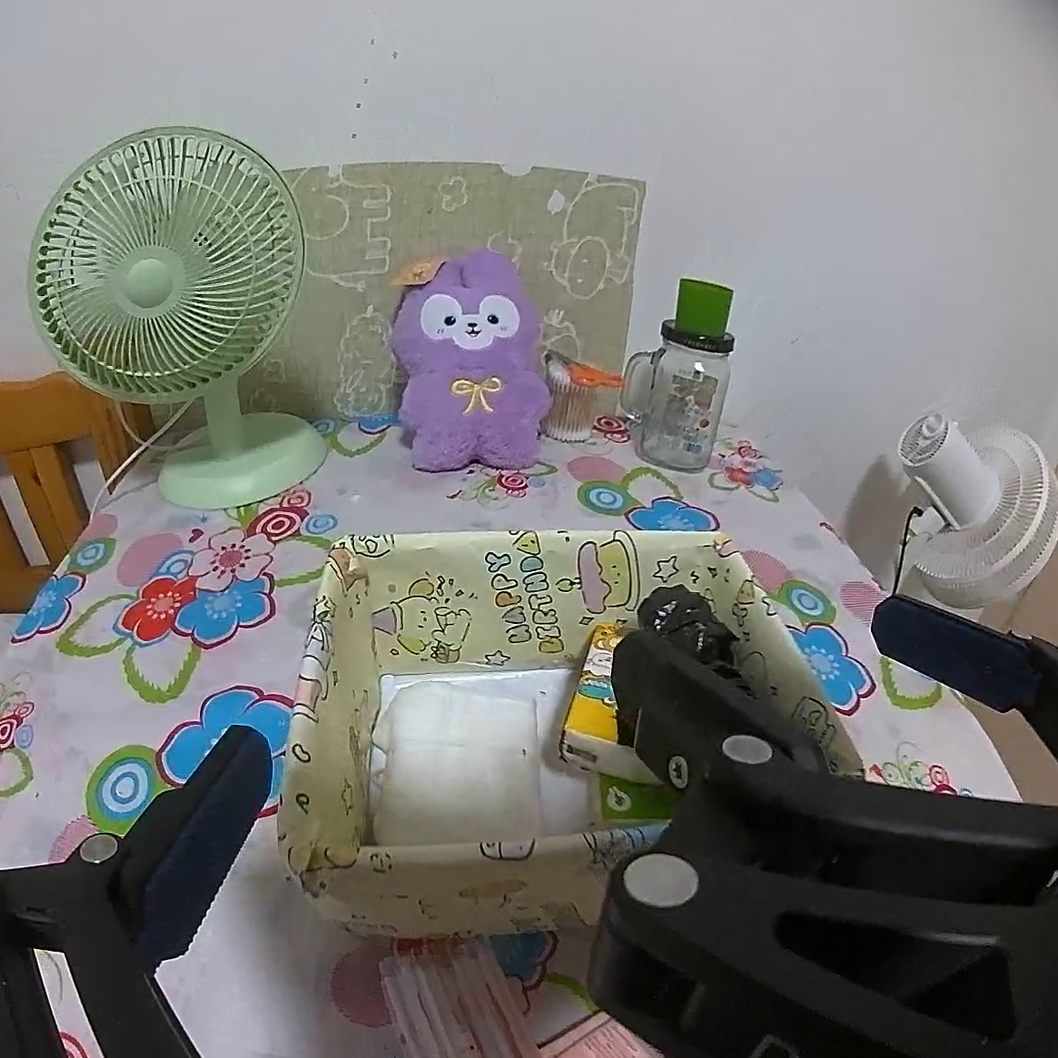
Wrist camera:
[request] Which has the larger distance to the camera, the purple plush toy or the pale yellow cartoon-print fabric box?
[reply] the purple plush toy
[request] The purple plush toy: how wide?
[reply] 4.9 in
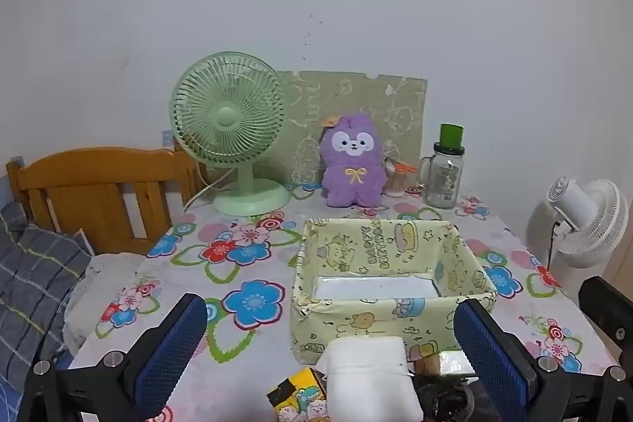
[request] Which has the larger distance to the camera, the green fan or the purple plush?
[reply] the purple plush
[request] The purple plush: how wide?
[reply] 5.0 in
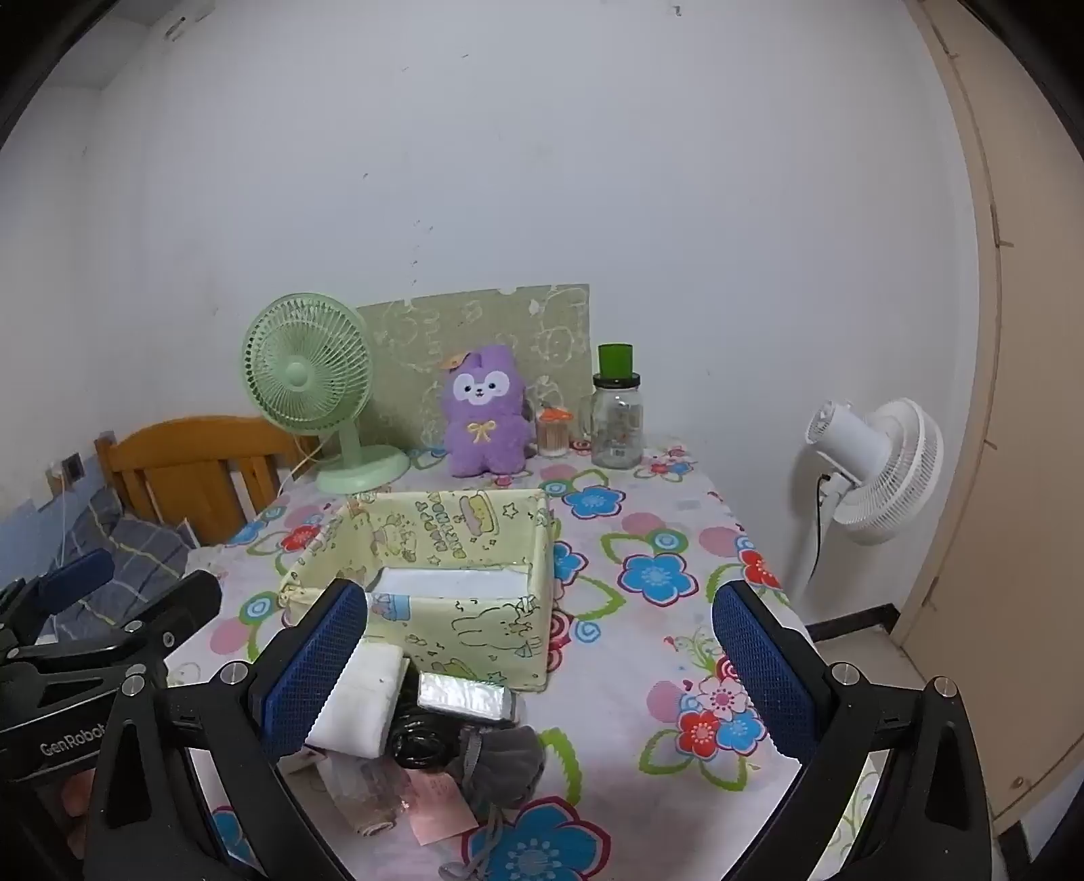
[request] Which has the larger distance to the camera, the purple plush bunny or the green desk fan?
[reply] the purple plush bunny
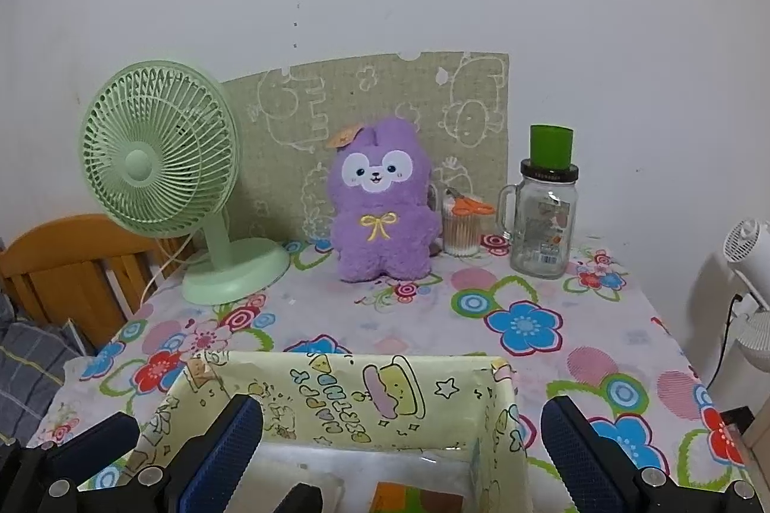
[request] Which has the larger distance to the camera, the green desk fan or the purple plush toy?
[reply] the purple plush toy
